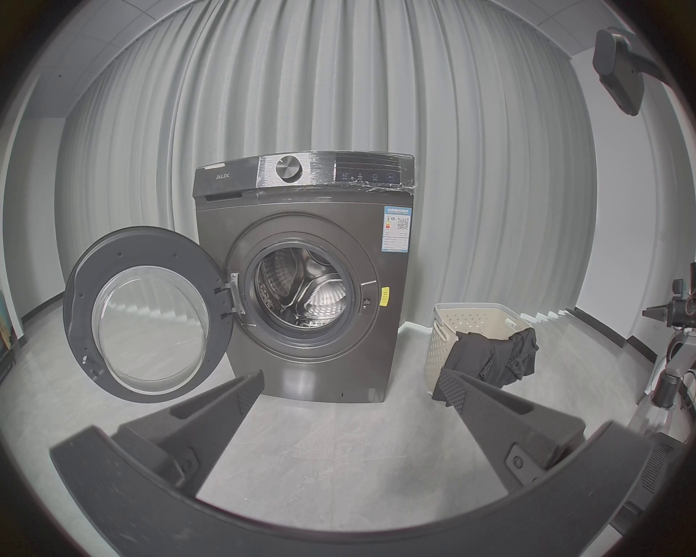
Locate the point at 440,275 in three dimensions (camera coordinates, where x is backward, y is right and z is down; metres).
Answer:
(-1.029, 0.540, -0.012)

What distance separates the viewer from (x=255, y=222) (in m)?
0.44

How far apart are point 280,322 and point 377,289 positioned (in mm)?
348

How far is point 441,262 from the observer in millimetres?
1006

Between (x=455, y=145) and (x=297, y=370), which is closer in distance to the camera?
(x=297, y=370)

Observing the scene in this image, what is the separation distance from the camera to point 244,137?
0.80 metres

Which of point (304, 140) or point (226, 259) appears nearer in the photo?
point (226, 259)

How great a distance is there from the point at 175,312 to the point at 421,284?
114.9cm

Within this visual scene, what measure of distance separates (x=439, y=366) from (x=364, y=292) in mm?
452

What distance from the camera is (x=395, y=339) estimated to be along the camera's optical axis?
541 mm

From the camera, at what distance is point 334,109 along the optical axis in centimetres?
73.1

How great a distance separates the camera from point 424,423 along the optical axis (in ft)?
1.84

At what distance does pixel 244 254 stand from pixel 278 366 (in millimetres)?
385

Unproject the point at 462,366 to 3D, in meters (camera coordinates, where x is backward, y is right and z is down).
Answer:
(-0.498, 0.355, 0.274)

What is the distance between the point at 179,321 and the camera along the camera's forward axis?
1.185 feet

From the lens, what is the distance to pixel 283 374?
60.2 centimetres

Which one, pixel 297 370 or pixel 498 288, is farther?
pixel 498 288

